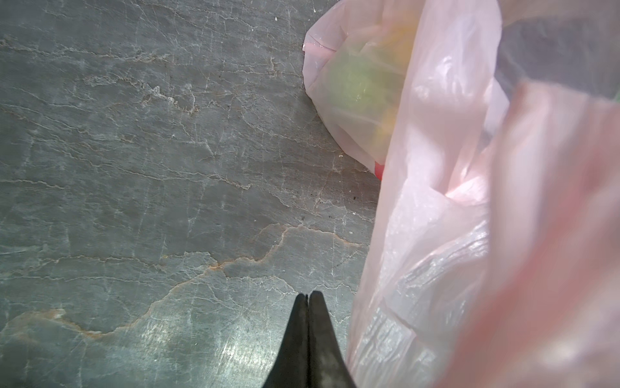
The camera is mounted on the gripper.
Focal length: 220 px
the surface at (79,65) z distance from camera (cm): 17.4
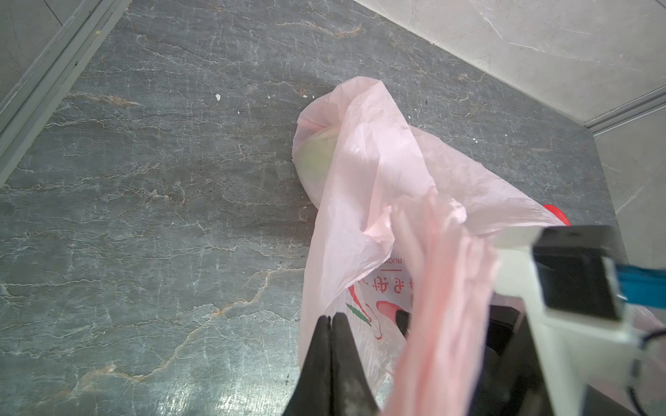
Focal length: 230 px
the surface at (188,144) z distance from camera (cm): 30.3
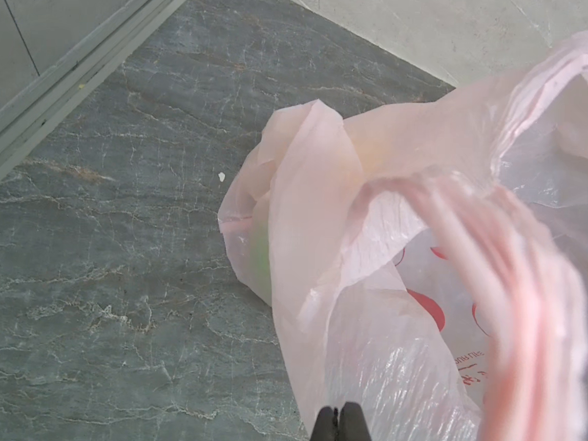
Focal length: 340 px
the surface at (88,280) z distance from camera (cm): 29.4
